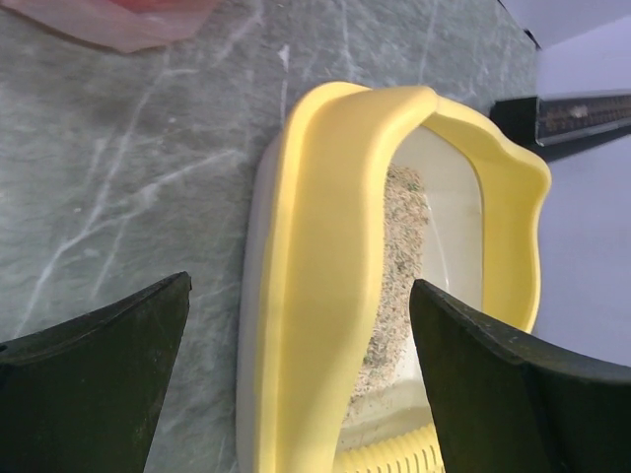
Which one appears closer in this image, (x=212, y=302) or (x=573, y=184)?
(x=212, y=302)

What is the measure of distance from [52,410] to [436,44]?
0.593m

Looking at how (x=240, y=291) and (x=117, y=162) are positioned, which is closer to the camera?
(x=117, y=162)

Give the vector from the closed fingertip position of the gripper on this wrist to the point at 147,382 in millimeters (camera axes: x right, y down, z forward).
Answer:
(-43, 25, -36)

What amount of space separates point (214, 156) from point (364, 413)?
29.9cm

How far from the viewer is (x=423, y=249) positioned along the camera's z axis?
1.512 ft

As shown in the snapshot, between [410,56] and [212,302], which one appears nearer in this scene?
[212,302]

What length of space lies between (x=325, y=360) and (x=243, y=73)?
0.250 m

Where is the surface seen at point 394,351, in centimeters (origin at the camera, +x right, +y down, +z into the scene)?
(9.1, 12.6, 43.2)

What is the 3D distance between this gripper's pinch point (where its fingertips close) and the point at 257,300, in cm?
10.8

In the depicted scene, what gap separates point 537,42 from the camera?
79.0 cm

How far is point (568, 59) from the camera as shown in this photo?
30.03 inches

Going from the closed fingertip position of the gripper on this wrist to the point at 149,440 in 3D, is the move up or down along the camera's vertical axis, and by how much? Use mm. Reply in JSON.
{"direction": "down", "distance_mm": 44}

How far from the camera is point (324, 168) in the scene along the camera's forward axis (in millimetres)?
240

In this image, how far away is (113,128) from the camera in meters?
0.265

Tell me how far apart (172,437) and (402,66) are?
18.33 inches

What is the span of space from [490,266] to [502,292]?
0.101 feet

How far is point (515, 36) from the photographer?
2.323ft

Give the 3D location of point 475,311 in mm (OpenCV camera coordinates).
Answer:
(45, 20, 106)

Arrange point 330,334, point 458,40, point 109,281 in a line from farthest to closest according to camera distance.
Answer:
point 458,40 > point 109,281 > point 330,334

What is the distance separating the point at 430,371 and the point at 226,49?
0.306m

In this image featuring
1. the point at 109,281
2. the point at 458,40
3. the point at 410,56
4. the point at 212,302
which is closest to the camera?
the point at 109,281

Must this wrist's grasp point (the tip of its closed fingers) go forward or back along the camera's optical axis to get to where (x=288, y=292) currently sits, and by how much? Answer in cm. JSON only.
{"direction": "forward", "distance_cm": 9.7}

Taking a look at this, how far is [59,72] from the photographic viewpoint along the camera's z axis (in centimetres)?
24.5

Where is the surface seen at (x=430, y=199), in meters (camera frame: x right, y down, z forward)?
(0.138, -0.047, 0.458)

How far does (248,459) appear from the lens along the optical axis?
0.810ft

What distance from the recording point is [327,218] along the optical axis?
0.232m
